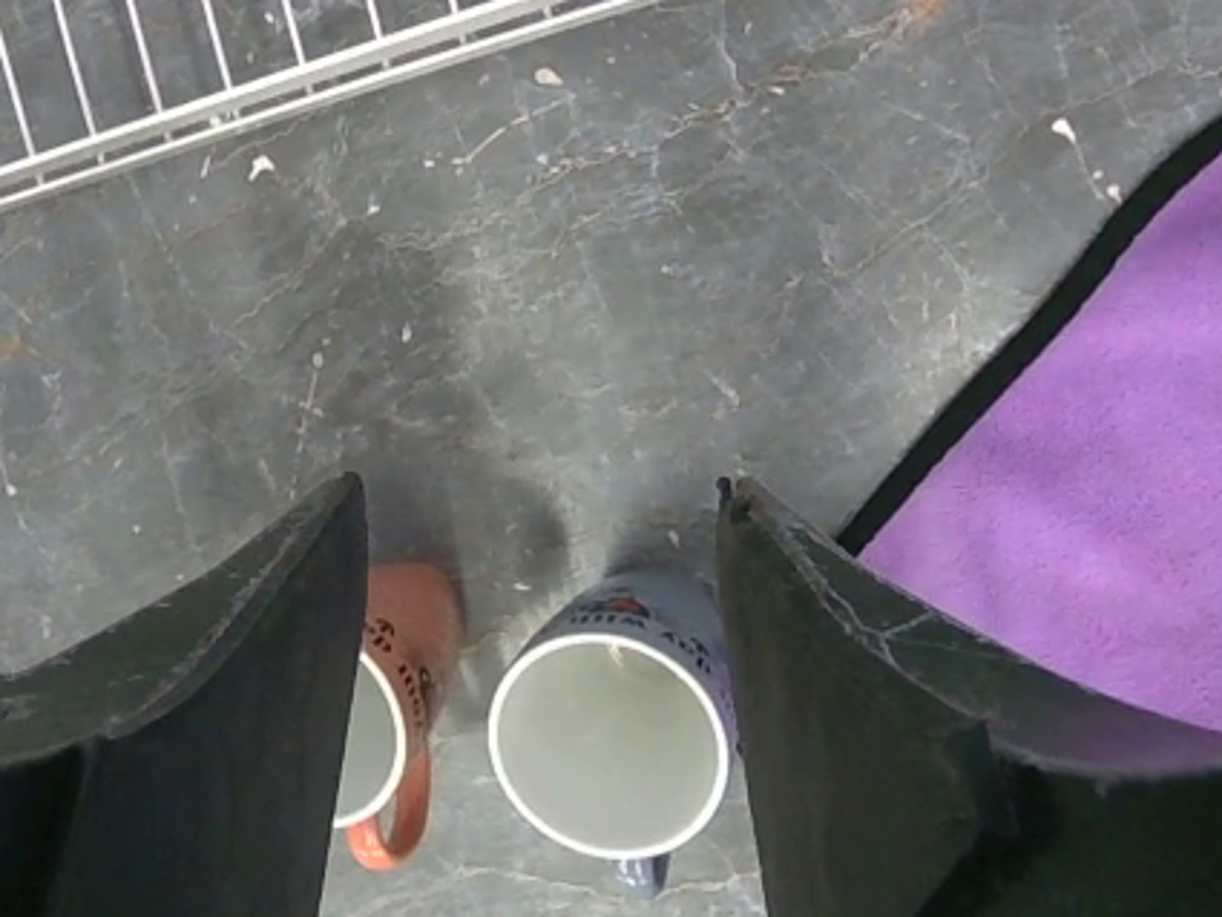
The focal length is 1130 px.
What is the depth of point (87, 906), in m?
0.059
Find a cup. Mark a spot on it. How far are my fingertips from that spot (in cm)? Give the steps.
Where the fingertips would meet: pixel (537, 516), depth ≈ 14.9 cm
Cup: pixel (409, 636), depth ≈ 35.4 cm
Ahead = object depth - fingertip depth = 35.4 - 14.9 = 20.5 cm
Right of the fingertips ≈ -4.3 cm
Down from the fingertips ≈ 6.1 cm
Distance = √(ahead² + right² + down²) = √(20.5² + (-4.3)² + 6.1²) = 21.8 cm
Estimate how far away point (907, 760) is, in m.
0.071
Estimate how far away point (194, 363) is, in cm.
42.7
